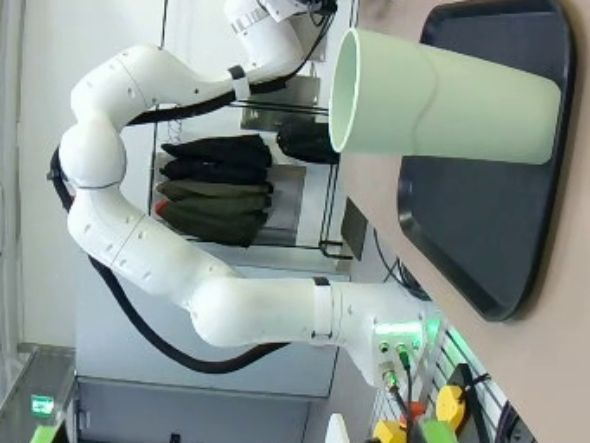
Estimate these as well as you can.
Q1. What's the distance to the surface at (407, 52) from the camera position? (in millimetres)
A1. It's about 401 millimetres away.

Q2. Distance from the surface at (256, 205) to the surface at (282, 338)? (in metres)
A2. Somewhere around 3.238 metres.

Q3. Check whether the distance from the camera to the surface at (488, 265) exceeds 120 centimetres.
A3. no

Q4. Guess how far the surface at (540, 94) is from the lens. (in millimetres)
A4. 420 millimetres from the camera.

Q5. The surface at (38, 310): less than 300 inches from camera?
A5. yes

